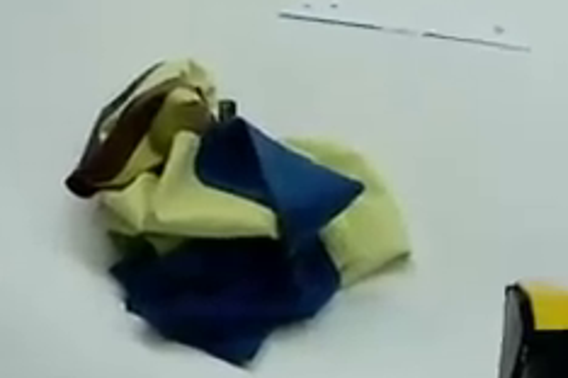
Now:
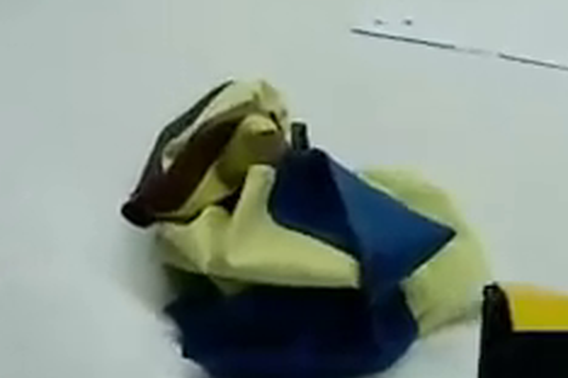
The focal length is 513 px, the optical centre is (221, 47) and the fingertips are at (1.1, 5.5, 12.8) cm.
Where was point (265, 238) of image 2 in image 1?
[192, 197]
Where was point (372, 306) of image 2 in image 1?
[293, 255]
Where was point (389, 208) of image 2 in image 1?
[306, 168]
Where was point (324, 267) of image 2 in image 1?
[244, 219]
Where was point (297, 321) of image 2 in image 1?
[224, 272]
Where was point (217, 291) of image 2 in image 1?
[153, 250]
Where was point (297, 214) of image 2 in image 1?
[220, 174]
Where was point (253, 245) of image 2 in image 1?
[181, 203]
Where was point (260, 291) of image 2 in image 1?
[190, 245]
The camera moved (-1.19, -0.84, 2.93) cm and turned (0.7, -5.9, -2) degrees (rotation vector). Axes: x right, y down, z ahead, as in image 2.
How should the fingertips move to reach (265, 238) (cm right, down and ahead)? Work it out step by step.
Match in image 1: (192, 197)
Lens distortion: too large to triangulate
Depth ≈ 21.7 cm
Right of the camera ≈ 2.0 cm
Down from the camera ≈ 8.5 cm
Offset = (right, down, depth) − fingertips = (2.0, 8.5, 21.7) − (1.1, 5.5, 12.8) = (0.9, 3.0, 8.9) cm
Is that point where the fingertips would close? no
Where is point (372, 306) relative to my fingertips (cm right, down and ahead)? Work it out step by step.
Match in image 1: (293, 255)
Lens distortion: too large to triangulate
Depth ≈ 20.1 cm
Right of the camera ≈ 6.7 cm
Down from the camera ≈ 11.6 cm
Offset = (right, down, depth) − fingertips = (6.7, 11.6, 20.1) − (1.1, 5.5, 12.8) = (5.6, 6.1, 7.3) cm
Is that point where the fingertips would close? no
